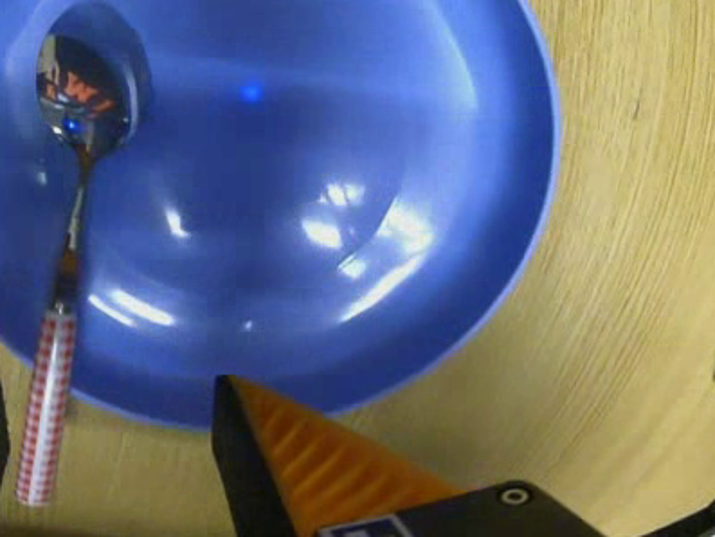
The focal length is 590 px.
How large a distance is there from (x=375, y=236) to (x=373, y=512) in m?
0.130

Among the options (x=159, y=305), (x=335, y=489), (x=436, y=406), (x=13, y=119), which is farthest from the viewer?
(x=436, y=406)

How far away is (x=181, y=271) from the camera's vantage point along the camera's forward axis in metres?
0.201

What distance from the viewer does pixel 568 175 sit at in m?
0.230

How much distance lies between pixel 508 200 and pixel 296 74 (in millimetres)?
89

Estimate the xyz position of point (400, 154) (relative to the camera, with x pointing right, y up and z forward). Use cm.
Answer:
(1.6, 4.4, 20.2)

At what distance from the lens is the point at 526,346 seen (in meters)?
0.255

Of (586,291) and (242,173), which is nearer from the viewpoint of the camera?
(242,173)

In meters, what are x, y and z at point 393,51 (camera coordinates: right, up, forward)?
(0.016, 0.081, 0.189)

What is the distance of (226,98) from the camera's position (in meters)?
0.183

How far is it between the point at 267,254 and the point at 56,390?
8.8 cm

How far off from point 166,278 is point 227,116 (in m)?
0.068

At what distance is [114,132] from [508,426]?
232 millimetres

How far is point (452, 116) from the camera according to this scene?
200 mm

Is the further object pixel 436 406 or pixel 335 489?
pixel 436 406

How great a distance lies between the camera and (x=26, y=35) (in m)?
0.155

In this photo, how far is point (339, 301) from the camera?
0.216 m

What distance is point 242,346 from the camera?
0.699ft

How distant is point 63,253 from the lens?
18.3 cm

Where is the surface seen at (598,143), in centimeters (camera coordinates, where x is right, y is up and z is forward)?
(10.5, 5.0, 22.8)

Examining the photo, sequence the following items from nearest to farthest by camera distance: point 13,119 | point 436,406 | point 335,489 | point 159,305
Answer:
1. point 335,489
2. point 13,119
3. point 159,305
4. point 436,406

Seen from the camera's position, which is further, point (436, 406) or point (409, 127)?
point (436, 406)

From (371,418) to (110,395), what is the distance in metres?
0.113
